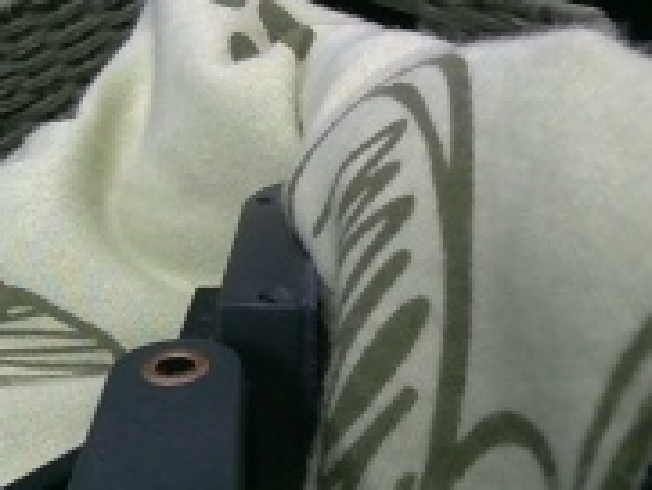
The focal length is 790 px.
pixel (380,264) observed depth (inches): 3.2
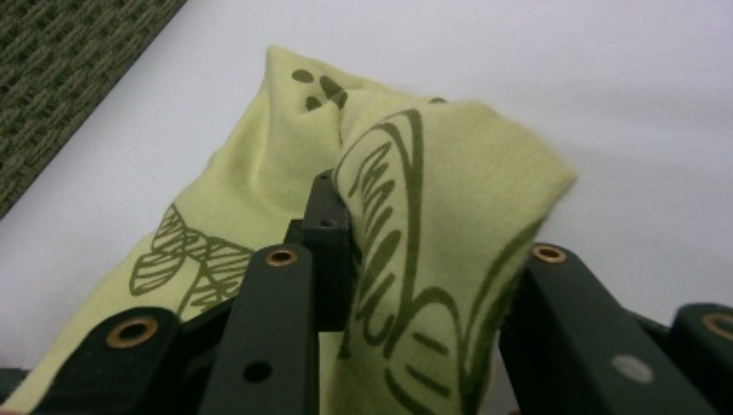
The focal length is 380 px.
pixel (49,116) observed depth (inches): 10.8
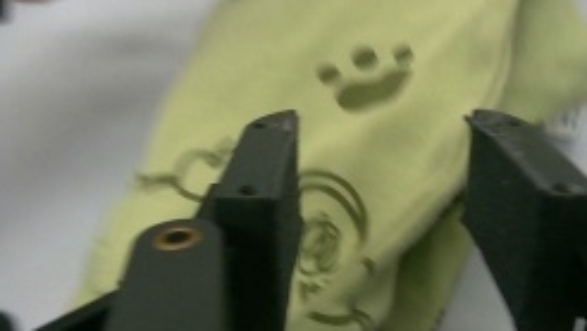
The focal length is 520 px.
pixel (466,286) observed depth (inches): 5.4
